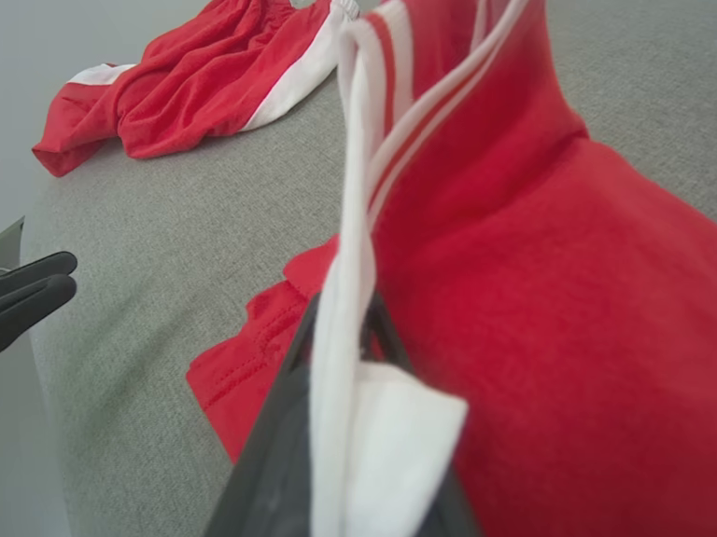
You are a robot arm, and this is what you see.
The 3D distance between the point at (46,337) and the point at (191,292) comes to ten centimetres.
The point at (46,337) lies at roughly twenty-six centimetres from the camera.
The straight-line distance between the point at (75,433) and the point at (157,123) is twenty centimetres.
Looking through the camera, the point at (143,536) is about eighteen centimetres away.
The point at (91,102) lies at roughly thirty-six centimetres from the camera.
The depth of the point at (157,123) is thirty-one centimetres.
